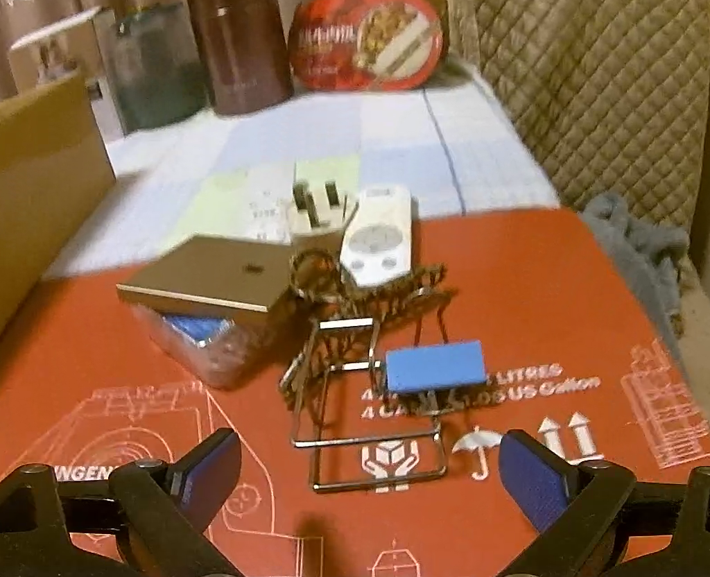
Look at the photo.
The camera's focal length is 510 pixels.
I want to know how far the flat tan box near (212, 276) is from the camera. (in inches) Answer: about 11 inches
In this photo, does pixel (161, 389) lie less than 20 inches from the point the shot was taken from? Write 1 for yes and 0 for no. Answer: 1
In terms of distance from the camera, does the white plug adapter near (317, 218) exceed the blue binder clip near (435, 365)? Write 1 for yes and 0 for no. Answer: 1
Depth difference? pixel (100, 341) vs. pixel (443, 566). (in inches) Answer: about 5 inches
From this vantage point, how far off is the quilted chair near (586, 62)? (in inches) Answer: about 25 inches
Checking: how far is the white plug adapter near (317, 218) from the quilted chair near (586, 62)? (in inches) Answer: about 21 inches
